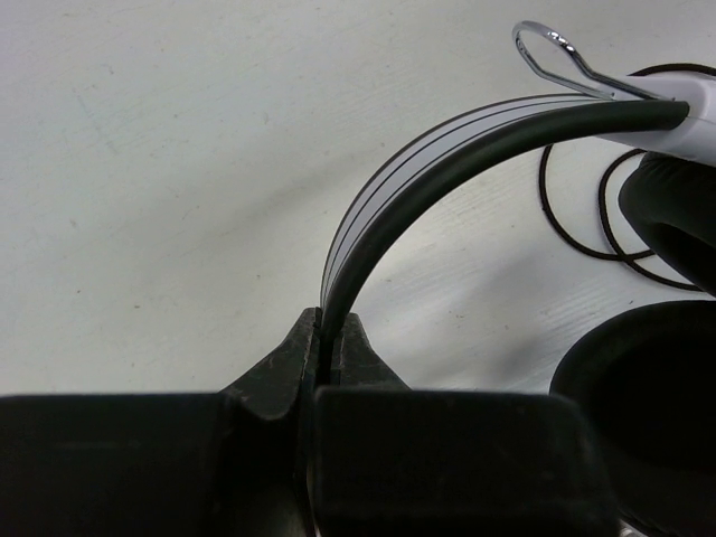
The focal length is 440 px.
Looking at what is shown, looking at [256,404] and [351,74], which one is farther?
[351,74]

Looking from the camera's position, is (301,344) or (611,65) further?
(611,65)

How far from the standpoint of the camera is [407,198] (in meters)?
0.109

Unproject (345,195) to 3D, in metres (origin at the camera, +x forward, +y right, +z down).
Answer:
(0.320, -0.003, -0.056)

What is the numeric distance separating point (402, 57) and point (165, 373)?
11.45 inches

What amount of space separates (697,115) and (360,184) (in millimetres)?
232

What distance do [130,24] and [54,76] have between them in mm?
72

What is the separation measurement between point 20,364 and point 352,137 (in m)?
0.303

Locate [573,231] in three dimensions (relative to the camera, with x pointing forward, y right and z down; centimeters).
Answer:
(31.0, 15.9, -3.0)

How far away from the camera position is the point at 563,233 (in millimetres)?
308

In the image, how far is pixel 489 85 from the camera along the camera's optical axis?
1.041 ft

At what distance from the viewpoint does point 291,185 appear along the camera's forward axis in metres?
0.322

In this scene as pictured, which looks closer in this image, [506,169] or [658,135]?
[658,135]

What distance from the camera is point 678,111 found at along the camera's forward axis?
10.2 centimetres

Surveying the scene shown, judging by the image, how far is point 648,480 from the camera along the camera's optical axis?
0.149 meters

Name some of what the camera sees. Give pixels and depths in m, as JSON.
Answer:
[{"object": "headband", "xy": [448, 158], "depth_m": 0.106}]

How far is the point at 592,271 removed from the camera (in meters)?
0.308

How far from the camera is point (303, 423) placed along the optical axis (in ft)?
0.269
